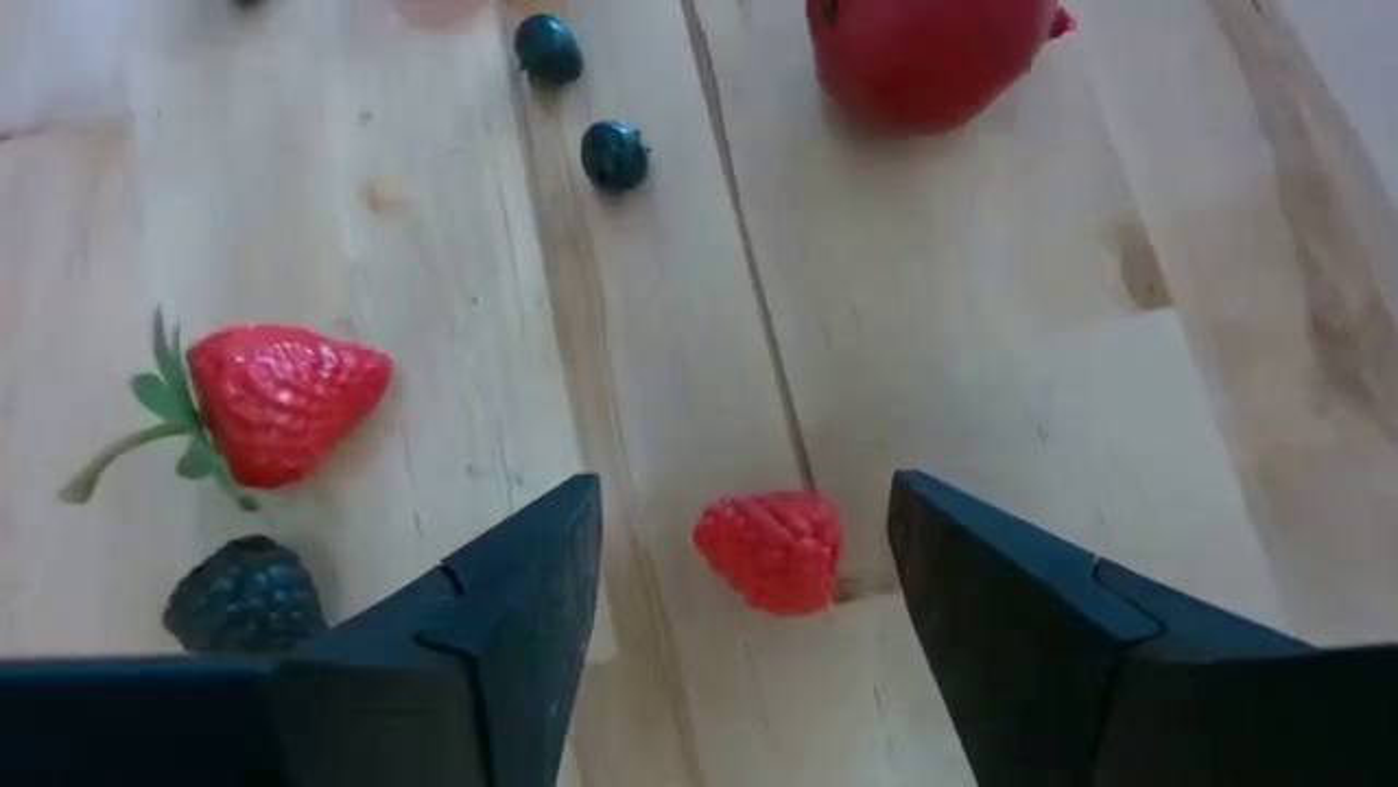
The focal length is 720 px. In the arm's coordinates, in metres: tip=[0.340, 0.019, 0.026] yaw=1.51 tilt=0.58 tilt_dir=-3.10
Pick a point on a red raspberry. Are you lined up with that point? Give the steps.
Red raspberry: pixel (769, 545)
Going straight down, the gripper lands at: (759, 520)
Error right in the image: about 0.002 m
Error up in the image: about -0.005 m
Image right, in the arm's axes = (cos(yaw), sin(yaw)) = (cos(1.51), sin(1.51)) = (0.061, 0.998)
Image up, in the arm's axes = (-sin(yaw), cos(yaw)) = (-0.998, 0.061)
Move = error right * image right + error up * image up = 0.002 * (0.061, 0.998) + (-0.005) * (-0.998, 0.061) = (0.005, 0.002) m
New position = tip + move = (0.340, 0.019) + (0.005, 0.002) = (0.345, 0.021) m
Distance to move = sqrt(0.005^2 + 0.002^2) = 0.005 m
Lined up (within 0.02 m)? 0.005 < 0.02, so yes
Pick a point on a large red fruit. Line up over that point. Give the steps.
Large red fruit: pixel (929, 51)
Going straight down, the gripper lands at: (759, 520)
Error right in the image: about 0.033 m
Error up in the image: about 0.085 m
Image right, in the arm's axes = (cos(yaw), sin(yaw)) = (cos(1.51), sin(1.51)) = (0.061, 0.998)
Image up, in the arm's axes = (-sin(yaw), cos(yaw)) = (-0.998, 0.061)
Move = error right * image right + error up * image up = 0.033 * (0.061, 0.998) + 0.085 * (-0.998, 0.061) = (-0.083, 0.038) m
New position = tip + move = (0.340, 0.019) + (-0.083, 0.038) = (0.257, 0.057) m
Distance to move = sqrt((-0.083)^2 + 0.038^2) = 0.091 m
Already lined up (within 0.02 m)? 0.091 >= 0.02, so no
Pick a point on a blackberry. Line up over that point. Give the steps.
Blackberry: pixel (247, 600)
Going straight down, the gripper lands at: (759, 520)
Error right in the image: about -0.094 m
Error up in the image: about -0.015 m
Image right, in the arm's axes = (cos(yaw), sin(yaw)) = (cos(1.51), sin(1.51)) = (0.061, 0.998)
Image up, in the arm's axes = (-sin(yaw), cos(yaw)) = (-0.998, 0.061)
Move = error right * image right + error up * image up = -0.094 * (0.061, 0.998) + (-0.015) * (-0.998, 0.061) = (0.009, -0.095) m
New position = tip + move = (0.340, 0.019) + (0.009, -0.095) = (0.349, -0.076) m
Distance to move = sqrt(0.009^2 + (-0.095)^2) = 0.095 m
Already lined up (within 0.02 m)? 0.095 >= 0.02, so no
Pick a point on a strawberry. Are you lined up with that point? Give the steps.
Strawberry: pixel (276, 403)
Going straight down, the gripper lands at: (759, 520)
Error right in the image: about -0.085 m
Error up in the image: about 0.020 m
Image right, in the arm's axes = (cos(yaw), sin(yaw)) = (cos(1.51), sin(1.51)) = (0.061, 0.998)
Image up, in the arm's axes = (-sin(yaw), cos(yaw)) = (-0.998, 0.061)
Move = error right * image right + error up * image up = -0.085 * (0.061, 0.998) + 0.020 * (-0.998, 0.061) = (-0.025, -0.084) m
New position = tip + move = (0.340, 0.019) + (-0.025, -0.084) = (0.315, -0.065) m
Distance to move = sqrt((-0.025)^2 + (-0.084)^2) = 0.088 m
Lined up (within 0.02 m)? 0.088 >= 0.02, so no
